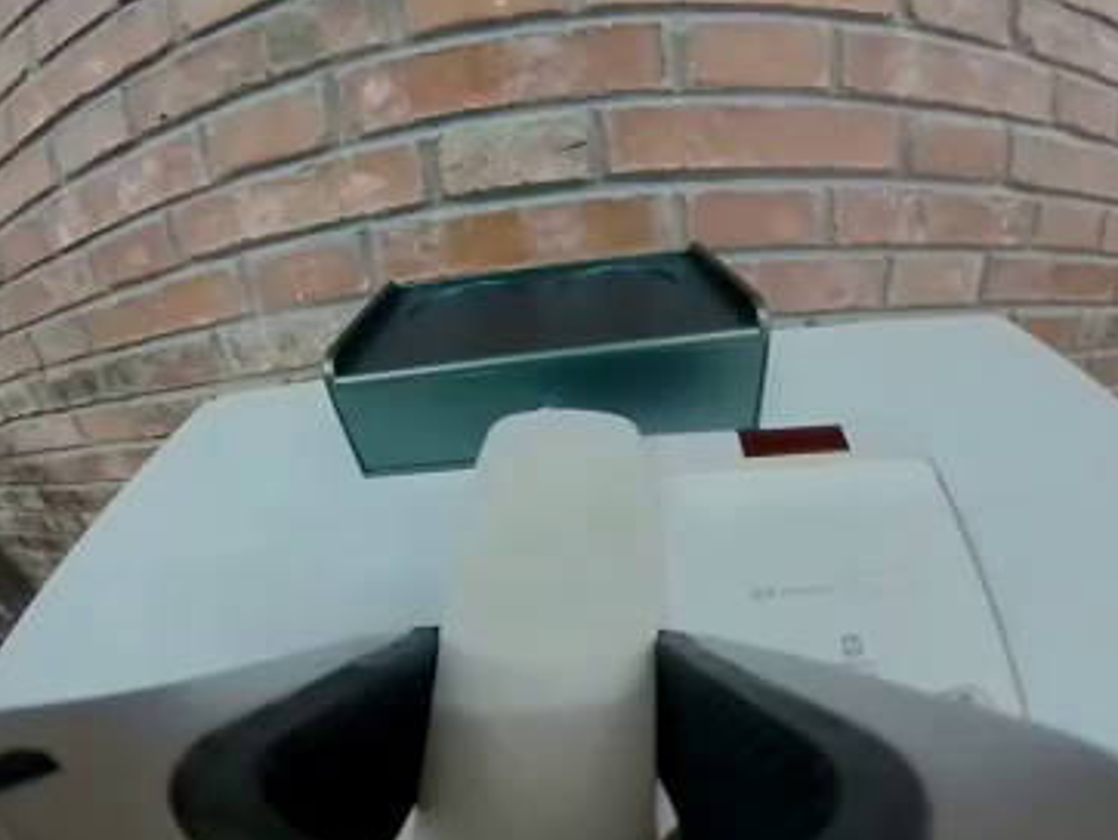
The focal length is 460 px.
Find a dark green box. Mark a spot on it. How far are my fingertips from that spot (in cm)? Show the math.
Where the fingertips would meet: pixel (513, 624), depth ≈ 10.7 cm
Dark green box: pixel (548, 350), depth ≈ 23.9 cm
Ahead = object depth - fingertip depth = 23.9 - 10.7 = 13.2 cm
Right of the fingertips ≈ 1.0 cm
Down from the fingertips ≈ -8.1 cm
Distance = √(ahead² + right² + down²) = √(13.2² + 1.0² + (-8.1)²) = 15.5 cm
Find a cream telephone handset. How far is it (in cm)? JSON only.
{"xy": [548, 541], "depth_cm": 10.9}
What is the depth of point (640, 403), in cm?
25.0
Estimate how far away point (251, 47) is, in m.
0.264
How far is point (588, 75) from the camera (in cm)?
28.2
